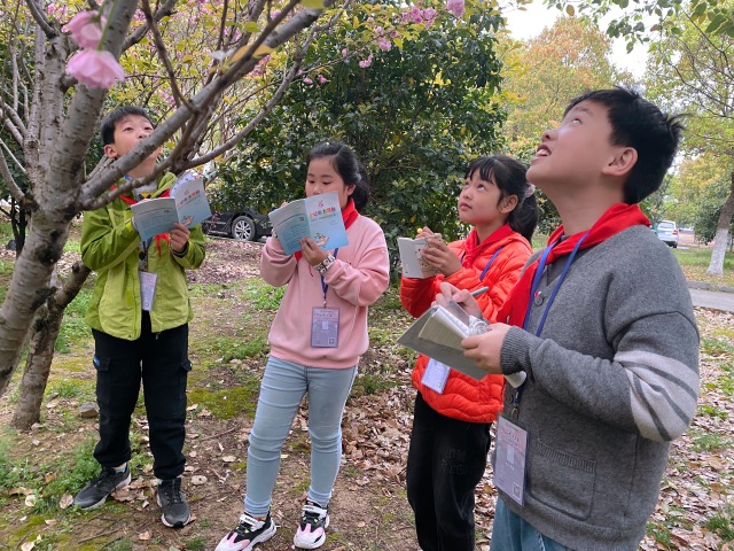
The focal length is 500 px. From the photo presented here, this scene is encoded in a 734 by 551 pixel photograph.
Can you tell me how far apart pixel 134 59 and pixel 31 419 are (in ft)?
8.25

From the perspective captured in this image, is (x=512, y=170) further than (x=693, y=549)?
No

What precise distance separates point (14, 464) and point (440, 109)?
3964 millimetres

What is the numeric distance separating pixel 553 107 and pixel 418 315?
2218cm

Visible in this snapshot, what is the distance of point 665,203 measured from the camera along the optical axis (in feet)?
121

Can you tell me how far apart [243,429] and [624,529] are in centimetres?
284

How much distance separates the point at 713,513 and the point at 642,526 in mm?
2557

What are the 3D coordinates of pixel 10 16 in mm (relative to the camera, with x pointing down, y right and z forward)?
(-1662, -2289, 3188)

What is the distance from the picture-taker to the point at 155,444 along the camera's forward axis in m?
2.51

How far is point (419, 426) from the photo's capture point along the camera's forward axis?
206 centimetres

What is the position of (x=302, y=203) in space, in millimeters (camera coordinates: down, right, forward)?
(-303, -274, 2096)

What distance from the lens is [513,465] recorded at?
1.32m

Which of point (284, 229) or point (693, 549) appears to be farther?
point (693, 549)

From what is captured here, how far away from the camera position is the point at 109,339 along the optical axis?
7.81 feet

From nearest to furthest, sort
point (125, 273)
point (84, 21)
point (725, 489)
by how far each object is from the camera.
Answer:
point (84, 21) < point (125, 273) < point (725, 489)

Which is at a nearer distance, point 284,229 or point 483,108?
point 284,229

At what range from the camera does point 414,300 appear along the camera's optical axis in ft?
7.23

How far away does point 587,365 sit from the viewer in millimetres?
1070

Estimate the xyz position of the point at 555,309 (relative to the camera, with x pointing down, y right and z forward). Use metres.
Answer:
(0.08, 0.47, 1.24)

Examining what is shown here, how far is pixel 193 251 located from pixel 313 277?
0.63 metres

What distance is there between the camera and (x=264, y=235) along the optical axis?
1334 centimetres

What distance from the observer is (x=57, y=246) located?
123cm

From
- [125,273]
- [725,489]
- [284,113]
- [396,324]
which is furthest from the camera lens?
[396,324]
